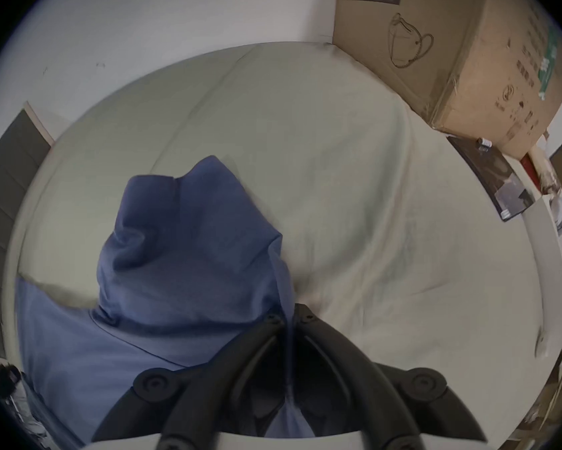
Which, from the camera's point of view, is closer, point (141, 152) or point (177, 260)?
point (177, 260)

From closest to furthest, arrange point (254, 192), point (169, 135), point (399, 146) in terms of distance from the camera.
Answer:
point (254, 192) < point (399, 146) < point (169, 135)

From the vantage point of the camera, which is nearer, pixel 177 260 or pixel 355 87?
pixel 177 260

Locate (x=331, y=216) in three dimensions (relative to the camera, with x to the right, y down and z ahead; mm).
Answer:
(39, -7, 143)

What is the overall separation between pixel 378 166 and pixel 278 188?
0.103 metres

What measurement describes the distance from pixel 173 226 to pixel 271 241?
85 mm

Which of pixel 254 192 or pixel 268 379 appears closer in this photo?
pixel 268 379

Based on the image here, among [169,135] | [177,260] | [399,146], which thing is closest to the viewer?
[177,260]

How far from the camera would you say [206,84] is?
28.0 cm

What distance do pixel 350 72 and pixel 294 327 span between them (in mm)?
450

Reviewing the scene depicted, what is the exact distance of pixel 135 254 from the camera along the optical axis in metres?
0.125

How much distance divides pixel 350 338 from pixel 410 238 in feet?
0.305

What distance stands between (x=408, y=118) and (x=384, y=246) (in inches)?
9.12

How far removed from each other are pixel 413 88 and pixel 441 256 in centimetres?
31.1

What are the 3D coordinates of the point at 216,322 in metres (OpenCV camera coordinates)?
(-0.042, 0.062, 0.108)

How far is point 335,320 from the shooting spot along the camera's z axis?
4.31 inches

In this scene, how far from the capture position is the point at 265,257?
0.125 metres

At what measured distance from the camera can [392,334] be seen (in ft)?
0.332

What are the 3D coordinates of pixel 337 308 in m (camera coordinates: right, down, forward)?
(0.037, 0.055, 0.113)

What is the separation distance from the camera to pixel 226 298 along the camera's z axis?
115mm

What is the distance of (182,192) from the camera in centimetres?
15.3

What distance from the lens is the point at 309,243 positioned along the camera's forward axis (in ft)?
0.438

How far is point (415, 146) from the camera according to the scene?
0.603 feet
